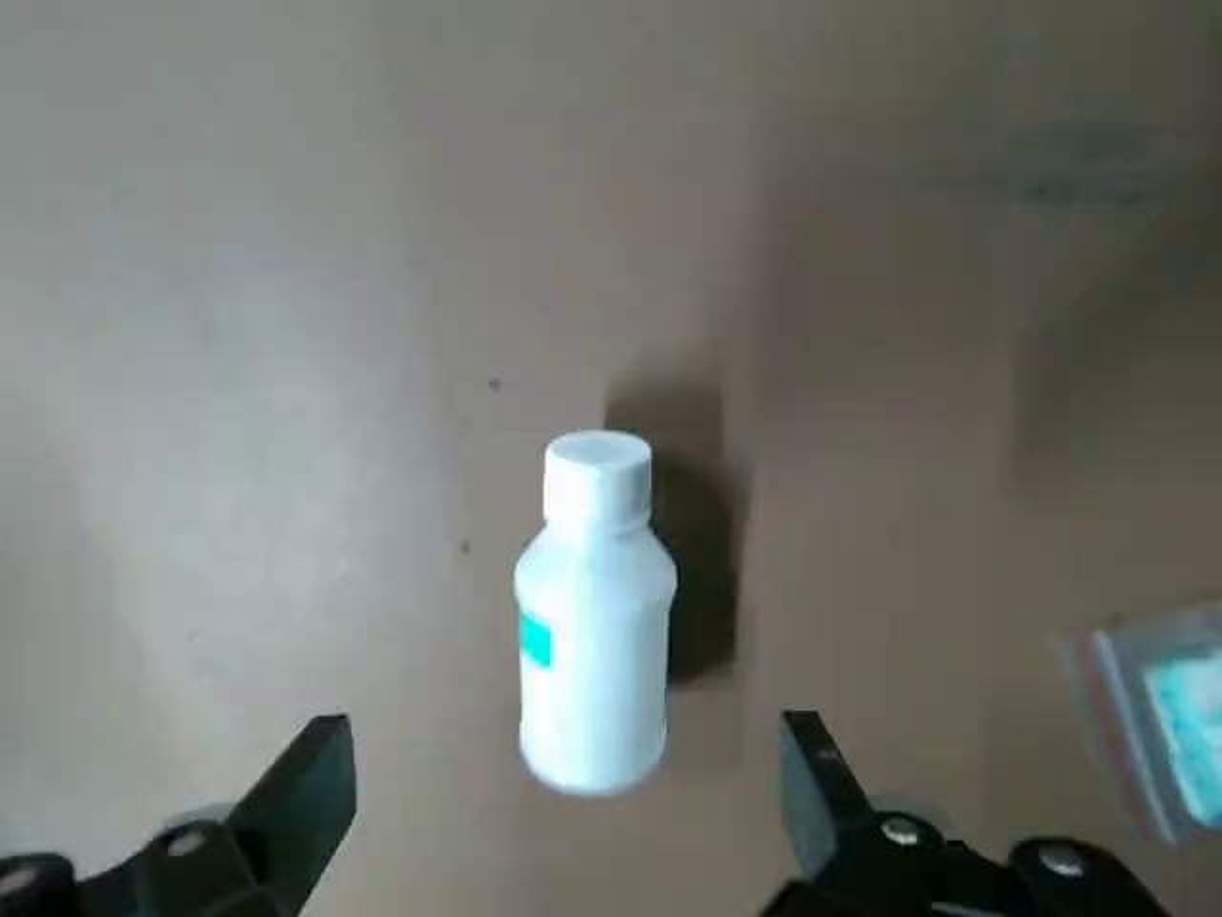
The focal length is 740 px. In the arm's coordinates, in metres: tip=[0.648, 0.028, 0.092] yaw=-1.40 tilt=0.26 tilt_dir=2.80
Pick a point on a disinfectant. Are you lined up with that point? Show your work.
Disinfectant: pixel (596, 660)
Spot straight below the gripper: (601, 615)
Offset right in the picture ≈ -0.001 m
Offset up in the picture ≈ -0.014 m
Picture right, in the arm's axes = (cos(yaw), sin(yaw)) = (cos(-1.40), sin(-1.40)) = (0.170, -0.985)
Picture up, in the arm's axes = (-sin(yaw), cos(yaw)) = (0.985, 0.170)
Move = offset right × picture right + offset up × picture up = -0.001 × (0.170, -0.985) + (-0.014) × (0.985, 0.170) = (-0.014, -0.001) m
Target = tip + move = (0.648, 0.028) + (-0.014, -0.001) = (0.634, 0.027) m
Distance to move = √((-0.014)² + (-0.001)²) = 0.014 m
Lined up (within 0.02 m)? 0.014 < 0.02, so yes
